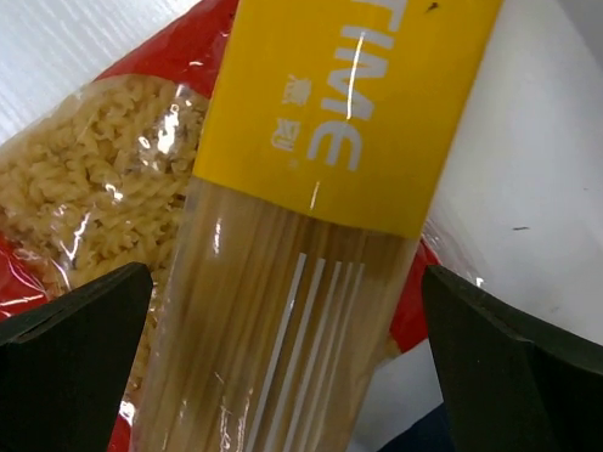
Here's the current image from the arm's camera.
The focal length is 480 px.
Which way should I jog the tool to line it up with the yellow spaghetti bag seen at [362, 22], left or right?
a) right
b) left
a)
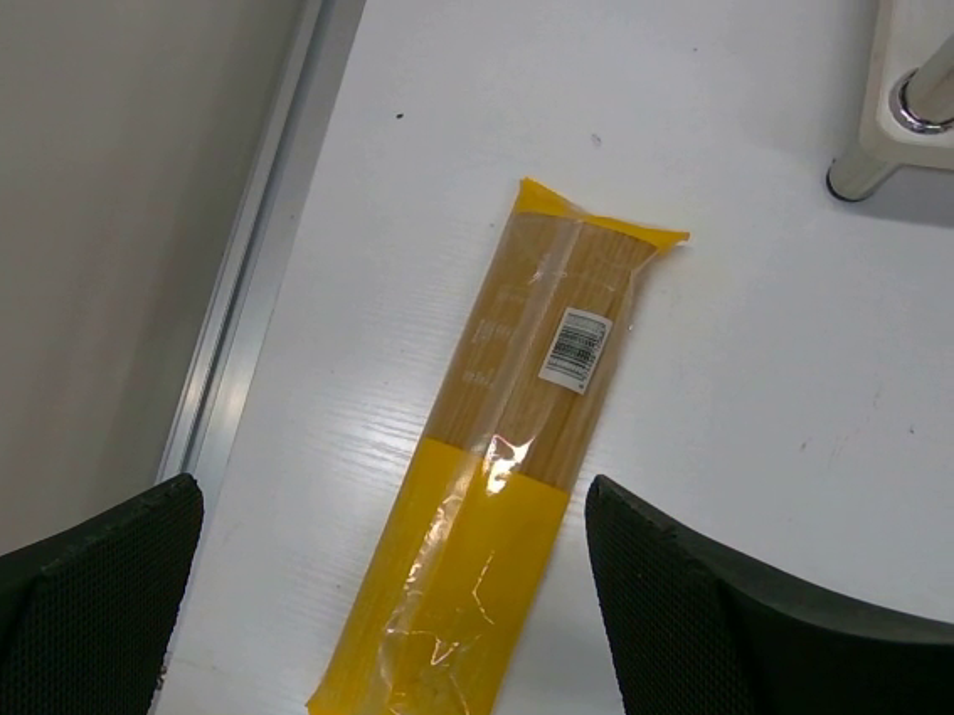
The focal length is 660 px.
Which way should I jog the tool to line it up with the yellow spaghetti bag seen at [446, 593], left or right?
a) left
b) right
b)
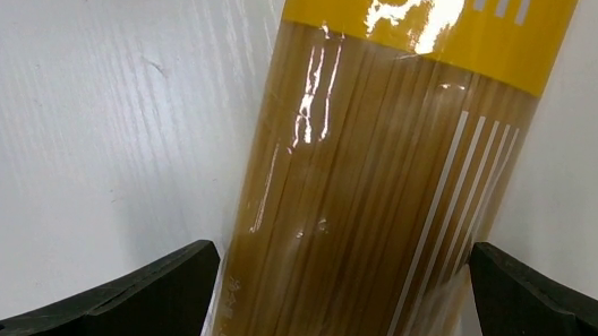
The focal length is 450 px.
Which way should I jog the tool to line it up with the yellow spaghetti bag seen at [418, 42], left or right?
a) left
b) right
b)
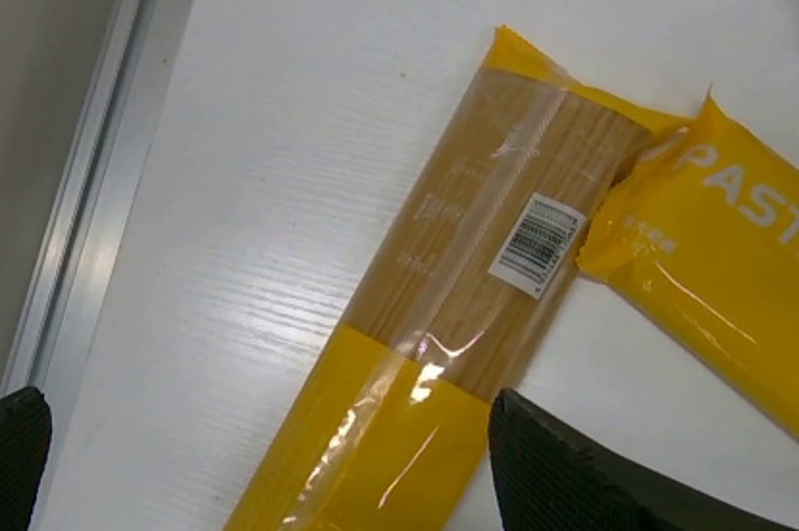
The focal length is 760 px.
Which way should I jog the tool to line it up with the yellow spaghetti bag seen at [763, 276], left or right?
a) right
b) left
a)
